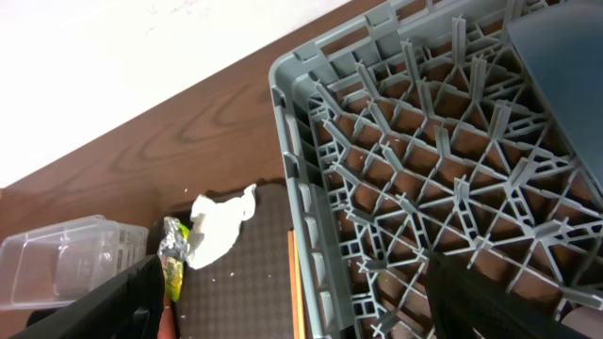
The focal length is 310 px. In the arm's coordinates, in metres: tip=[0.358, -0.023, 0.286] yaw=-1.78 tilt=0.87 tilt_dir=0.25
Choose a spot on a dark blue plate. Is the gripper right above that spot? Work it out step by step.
Dark blue plate: pixel (565, 47)
Going straight down, the gripper lands at: (418, 274)
Gap right in the image: about 0.112 m
Gap up in the image: about 0.118 m
Image right, in the arm's axes = (cos(yaw), sin(yaw)) = (cos(-1.78), sin(-1.78)) = (-0.208, -0.978)
Image up, in the arm's axes = (-sin(yaw), cos(yaw)) = (0.978, -0.208)
Move = gap right * image right + gap up * image up = 0.112 * (-0.208, -0.978) + 0.118 * (0.978, -0.208) = (0.092, -0.134) m
New position = tip + move = (0.358, -0.023) + (0.092, -0.134) = (0.450, -0.157) m
Distance to move = sqrt(0.092^2 + (-0.134)^2) = 0.163 m
Lined up (within 0.02 m)? 0.163 >= 0.02, so no
